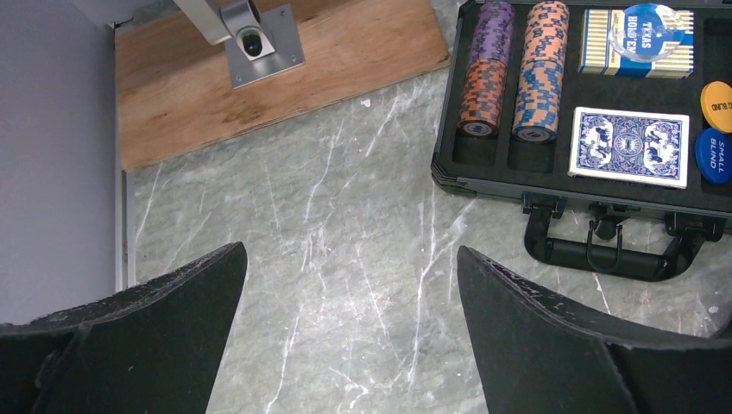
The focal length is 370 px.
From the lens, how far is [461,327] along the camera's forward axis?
0.368m

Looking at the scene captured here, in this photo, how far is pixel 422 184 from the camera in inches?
16.24

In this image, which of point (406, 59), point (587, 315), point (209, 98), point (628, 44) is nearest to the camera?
point (587, 315)

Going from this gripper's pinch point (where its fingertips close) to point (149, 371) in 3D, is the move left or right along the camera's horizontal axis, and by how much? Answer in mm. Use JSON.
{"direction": "left", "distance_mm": 43}

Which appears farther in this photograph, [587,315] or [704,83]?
[704,83]

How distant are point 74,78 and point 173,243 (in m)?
0.287

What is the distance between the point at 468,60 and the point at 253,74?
0.268 m

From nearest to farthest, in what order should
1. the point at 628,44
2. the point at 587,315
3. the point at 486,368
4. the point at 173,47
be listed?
the point at 587,315 → the point at 486,368 → the point at 628,44 → the point at 173,47

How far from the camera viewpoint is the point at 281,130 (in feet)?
1.523

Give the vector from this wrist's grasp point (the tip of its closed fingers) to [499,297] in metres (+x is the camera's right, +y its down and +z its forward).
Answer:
(0.043, 0.007, -0.047)

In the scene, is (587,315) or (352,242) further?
(352,242)

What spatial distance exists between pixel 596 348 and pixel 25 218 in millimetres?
534

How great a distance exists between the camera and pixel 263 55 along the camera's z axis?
1.567ft

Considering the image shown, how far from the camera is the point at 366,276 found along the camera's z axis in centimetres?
39.9

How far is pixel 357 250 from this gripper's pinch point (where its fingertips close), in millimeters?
260

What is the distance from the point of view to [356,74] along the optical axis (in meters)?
0.451

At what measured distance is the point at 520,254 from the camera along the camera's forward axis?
37.4 centimetres

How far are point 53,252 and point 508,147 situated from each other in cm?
51.1

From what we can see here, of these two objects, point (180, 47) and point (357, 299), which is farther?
point (180, 47)

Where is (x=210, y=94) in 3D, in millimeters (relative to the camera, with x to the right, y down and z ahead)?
(-202, -150, 484)

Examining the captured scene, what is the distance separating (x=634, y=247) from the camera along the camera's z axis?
0.353m

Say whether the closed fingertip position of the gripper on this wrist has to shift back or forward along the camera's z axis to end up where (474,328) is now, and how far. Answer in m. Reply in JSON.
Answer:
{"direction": "back", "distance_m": 0.023}

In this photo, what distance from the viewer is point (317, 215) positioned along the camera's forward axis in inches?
16.82

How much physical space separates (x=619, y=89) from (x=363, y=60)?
0.890ft

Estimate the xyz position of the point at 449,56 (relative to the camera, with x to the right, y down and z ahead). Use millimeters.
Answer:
(99, -179, 434)

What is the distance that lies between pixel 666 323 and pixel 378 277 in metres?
0.270

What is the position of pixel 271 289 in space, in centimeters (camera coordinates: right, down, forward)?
(-10.4, 8.9, 41.6)
